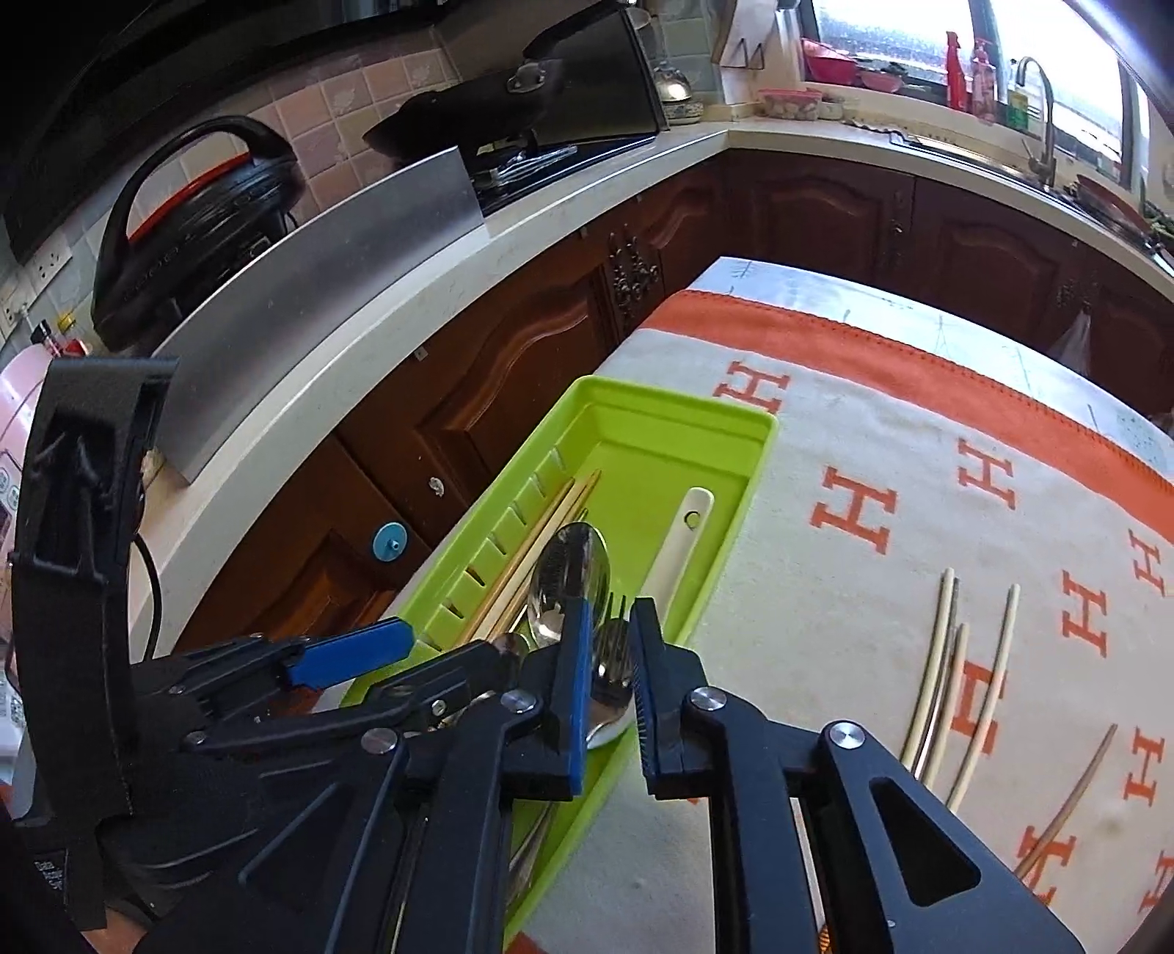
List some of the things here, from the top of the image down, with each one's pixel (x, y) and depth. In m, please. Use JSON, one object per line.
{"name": "gas stove", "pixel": [518, 175], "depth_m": 0.466}
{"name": "green plastic tray", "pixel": [649, 446], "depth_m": 0.269}
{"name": "metal spoon", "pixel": [574, 563], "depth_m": 0.203}
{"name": "wooden chopstick", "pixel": [916, 729], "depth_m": 0.146}

